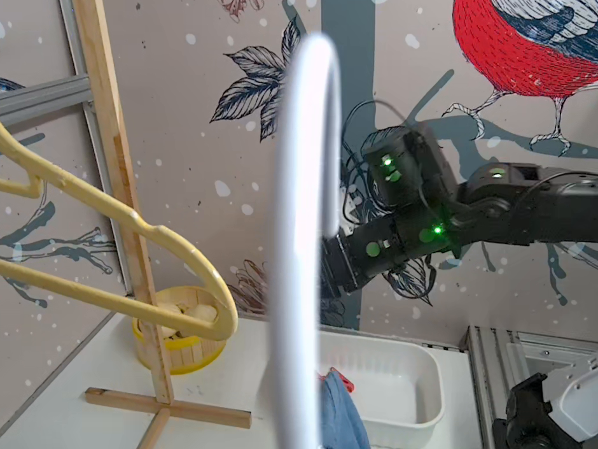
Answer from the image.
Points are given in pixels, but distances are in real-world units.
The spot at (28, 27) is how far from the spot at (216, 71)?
289 mm or so.
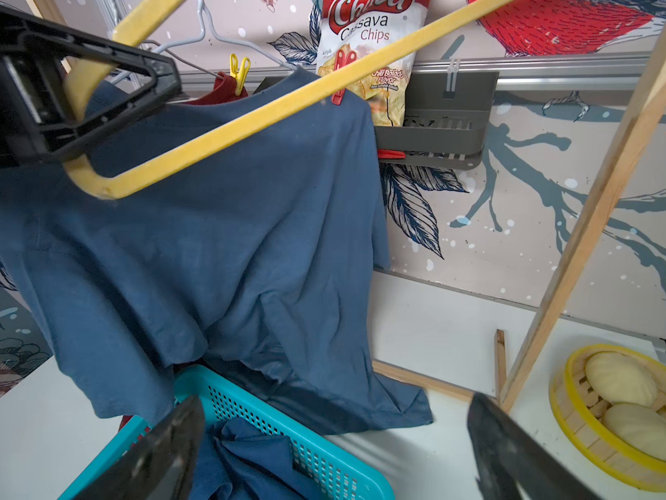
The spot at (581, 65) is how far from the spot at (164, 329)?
602 mm or so.
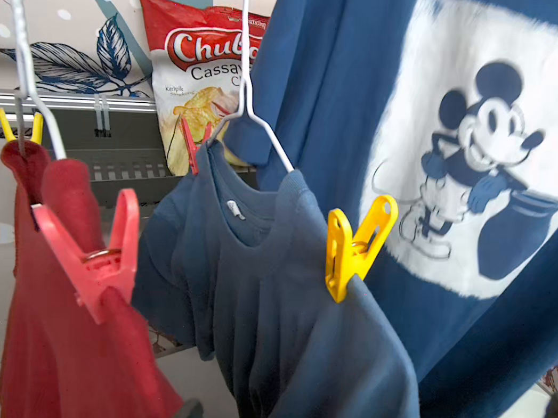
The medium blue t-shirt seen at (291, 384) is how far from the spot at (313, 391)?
17 mm or so.
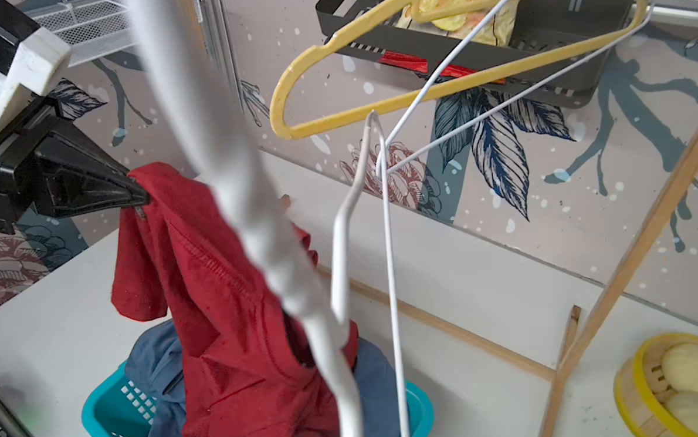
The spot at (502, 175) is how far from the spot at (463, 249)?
149 mm or so.
